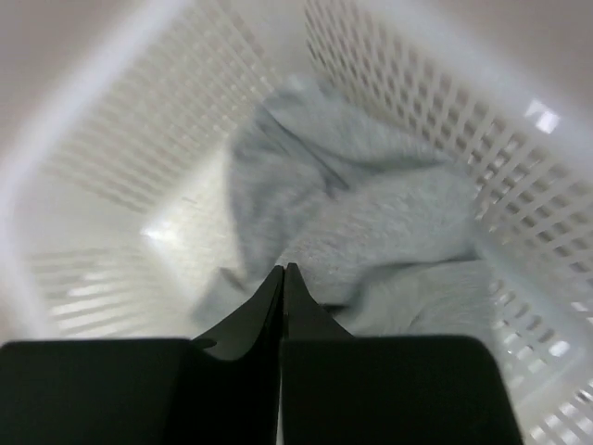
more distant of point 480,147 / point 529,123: Point 480,147.
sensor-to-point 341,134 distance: 24.8 cm.
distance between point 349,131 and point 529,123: 11.7 cm.
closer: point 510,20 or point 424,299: Point 424,299.
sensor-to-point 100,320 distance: 22.3 cm.
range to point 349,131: 24.5 cm.
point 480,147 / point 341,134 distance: 9.5 cm.
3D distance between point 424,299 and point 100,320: 19.8 cm.
